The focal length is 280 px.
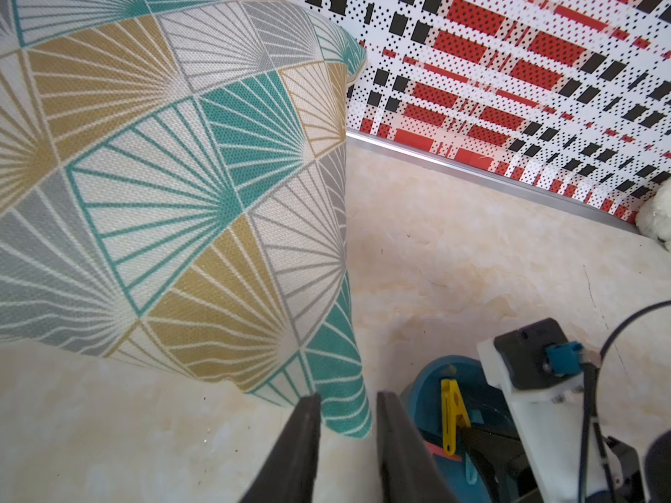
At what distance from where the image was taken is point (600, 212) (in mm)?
522

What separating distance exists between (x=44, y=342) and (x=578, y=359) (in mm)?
295

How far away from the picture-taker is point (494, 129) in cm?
45.8

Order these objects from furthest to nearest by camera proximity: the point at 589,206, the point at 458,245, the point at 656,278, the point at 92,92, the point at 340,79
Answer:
the point at 589,206
the point at 656,278
the point at 458,245
the point at 340,79
the point at 92,92

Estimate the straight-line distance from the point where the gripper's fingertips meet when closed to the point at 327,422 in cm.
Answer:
9.1

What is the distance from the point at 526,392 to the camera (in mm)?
169

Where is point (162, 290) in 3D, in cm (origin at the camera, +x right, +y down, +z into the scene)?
(-8.6, 1.8, 14.5)

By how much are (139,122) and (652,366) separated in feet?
1.97

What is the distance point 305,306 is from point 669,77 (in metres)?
0.55

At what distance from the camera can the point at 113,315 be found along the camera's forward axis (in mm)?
143

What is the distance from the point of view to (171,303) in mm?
147

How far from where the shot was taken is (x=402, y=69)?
1.329 feet

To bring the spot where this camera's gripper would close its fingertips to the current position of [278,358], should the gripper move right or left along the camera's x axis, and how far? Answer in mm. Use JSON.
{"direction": "left", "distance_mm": 35}

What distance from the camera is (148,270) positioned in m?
0.14

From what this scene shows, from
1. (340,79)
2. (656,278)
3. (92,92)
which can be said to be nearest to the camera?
(92,92)

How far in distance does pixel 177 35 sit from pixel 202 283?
158mm

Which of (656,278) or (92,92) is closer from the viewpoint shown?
(92,92)

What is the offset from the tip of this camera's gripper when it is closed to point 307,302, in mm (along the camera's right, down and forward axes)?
(-20, -22, 68)

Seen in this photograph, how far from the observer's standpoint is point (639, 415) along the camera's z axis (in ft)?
1.06

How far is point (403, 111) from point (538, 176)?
285 mm

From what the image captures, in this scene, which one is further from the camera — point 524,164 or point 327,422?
point 524,164

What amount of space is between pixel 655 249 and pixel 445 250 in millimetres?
429

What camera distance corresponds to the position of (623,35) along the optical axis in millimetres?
327

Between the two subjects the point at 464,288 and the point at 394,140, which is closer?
the point at 464,288

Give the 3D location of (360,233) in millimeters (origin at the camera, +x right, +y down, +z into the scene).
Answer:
(32, -22, 364)

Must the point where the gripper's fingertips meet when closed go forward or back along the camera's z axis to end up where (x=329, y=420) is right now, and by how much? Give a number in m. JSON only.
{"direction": "forward", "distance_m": 0.076}

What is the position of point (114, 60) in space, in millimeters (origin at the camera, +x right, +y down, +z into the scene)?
(-124, -101, 163)
